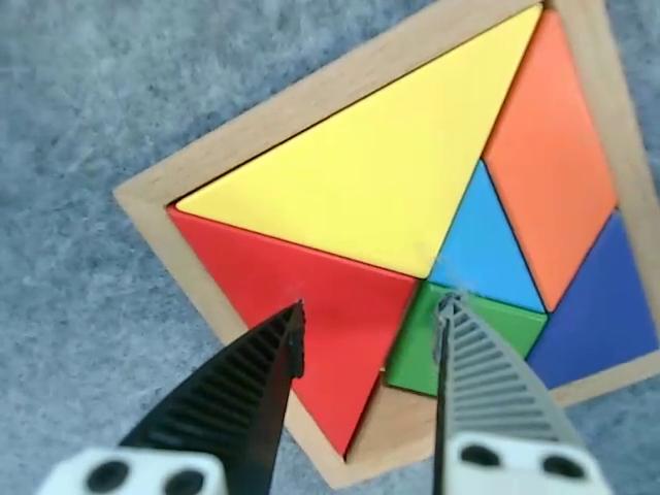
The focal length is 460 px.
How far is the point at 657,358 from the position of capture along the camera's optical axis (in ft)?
0.445

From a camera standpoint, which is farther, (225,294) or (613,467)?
(613,467)

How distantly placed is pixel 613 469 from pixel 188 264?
0.525ft

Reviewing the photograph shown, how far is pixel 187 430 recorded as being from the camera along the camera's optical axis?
8.4 cm

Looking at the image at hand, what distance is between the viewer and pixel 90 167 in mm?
125

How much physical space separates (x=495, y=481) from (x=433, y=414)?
0.253 feet

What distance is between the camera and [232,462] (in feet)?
0.260

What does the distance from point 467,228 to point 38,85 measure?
0.114 meters

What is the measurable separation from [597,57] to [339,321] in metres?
0.089

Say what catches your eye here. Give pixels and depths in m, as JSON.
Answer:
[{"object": "light blue triangle", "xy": [481, 253], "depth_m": 0.121}, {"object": "yellow triangle", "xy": [383, 175], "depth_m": 0.114}, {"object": "dark blue triangle", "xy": [602, 309], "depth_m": 0.128}, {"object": "red triangle", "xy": [308, 293], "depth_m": 0.127}]

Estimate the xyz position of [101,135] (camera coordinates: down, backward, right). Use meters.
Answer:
(-0.029, -0.121, -0.059)

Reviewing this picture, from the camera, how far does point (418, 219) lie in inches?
4.65

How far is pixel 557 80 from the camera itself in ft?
0.344

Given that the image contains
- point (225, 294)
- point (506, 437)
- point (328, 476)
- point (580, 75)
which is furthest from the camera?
point (328, 476)

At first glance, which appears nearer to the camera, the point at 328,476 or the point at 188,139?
the point at 188,139

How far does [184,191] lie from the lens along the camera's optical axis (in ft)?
0.386

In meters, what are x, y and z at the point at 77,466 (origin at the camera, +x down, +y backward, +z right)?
(0.033, -0.072, -0.039)

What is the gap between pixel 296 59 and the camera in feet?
0.372
